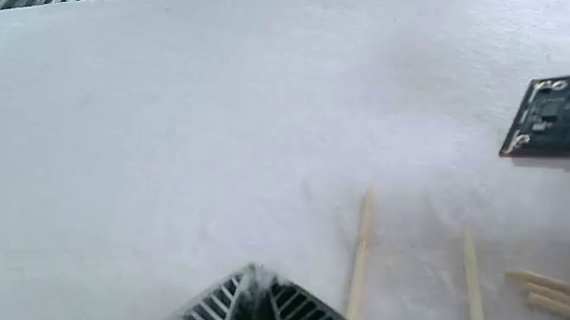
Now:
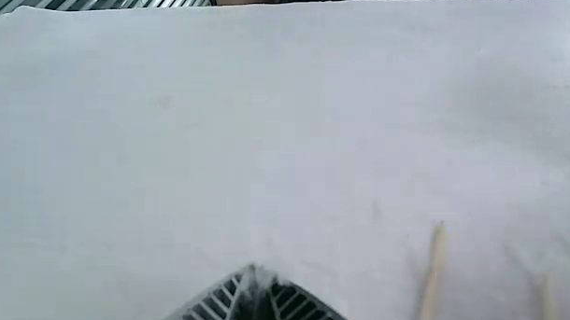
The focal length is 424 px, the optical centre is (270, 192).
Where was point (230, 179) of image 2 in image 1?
[164, 176]
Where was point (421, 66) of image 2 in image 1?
[340, 44]
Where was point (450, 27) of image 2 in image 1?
[365, 2]
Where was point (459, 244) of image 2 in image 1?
[384, 211]
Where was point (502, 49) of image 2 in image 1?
[414, 19]
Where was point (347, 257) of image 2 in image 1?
[282, 238]
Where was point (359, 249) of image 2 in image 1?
[293, 228]
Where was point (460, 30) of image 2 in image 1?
[374, 4]
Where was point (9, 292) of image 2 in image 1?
out of view
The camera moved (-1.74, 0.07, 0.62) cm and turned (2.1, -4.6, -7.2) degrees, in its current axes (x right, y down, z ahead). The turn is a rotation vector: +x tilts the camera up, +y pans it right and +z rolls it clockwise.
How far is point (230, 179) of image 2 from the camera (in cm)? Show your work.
Same point in image 1: (164, 176)
Lens distortion: small
Corrected for the turn = (164, 176) rotated by (-2.1, 4.6, 7.2) degrees = (201, 181)
Parallax in x = 201 - 230 = -29 px
Pixels from centre = 201 - 270 = -69 px
Depth = (focal length * move right - pixels from centre * move ahead) / parallax = (424 * (-1.74) - (-69) * 0.62) / (-29) = (-737.76 - (-42.78)) / (-29) = -694.98 / (-29) = 24.0 cm
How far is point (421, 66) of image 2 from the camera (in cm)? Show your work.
Same point in image 1: (340, 44)
Lens distortion: small
Corrected for the turn = (340, 44) rotated by (-2.1, 4.6, 7.2) degrees = (392, 71)
Parallax in x = 392 - 421 = -29 px
Pixels from centre = 392 - 270 = 122 px
Depth = (focal length * move right - pixels from centre * move ahead) / parallax = (424 * (-1.74) - 122 * 0.62) / (-29) = (-737.76 - 75.64) / (-29) = -813.4 / (-29) = 28.0 cm
